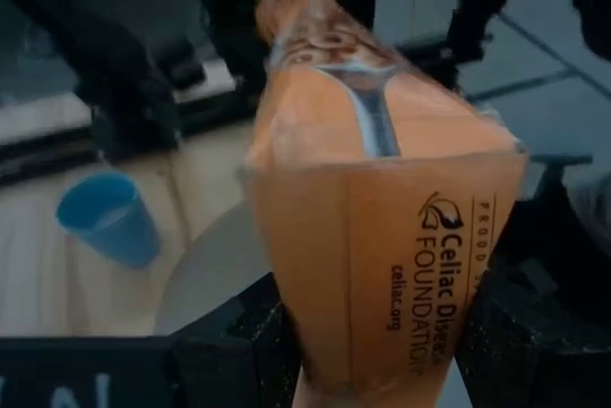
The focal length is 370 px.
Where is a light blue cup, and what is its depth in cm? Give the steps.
Location: (91, 203)
Edges: (94, 249), (135, 187)
Span in pixels = sqrt((135 - 94)**2 + (249 - 187)**2) = 74 px
Real span ~ 7.4 cm
Depth = focal length * real span / span in pixels = 370 * 7.4 / 74 = 37.0 cm
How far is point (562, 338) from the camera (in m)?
0.059
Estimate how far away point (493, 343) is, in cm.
7.4
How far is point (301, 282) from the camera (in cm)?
7.3
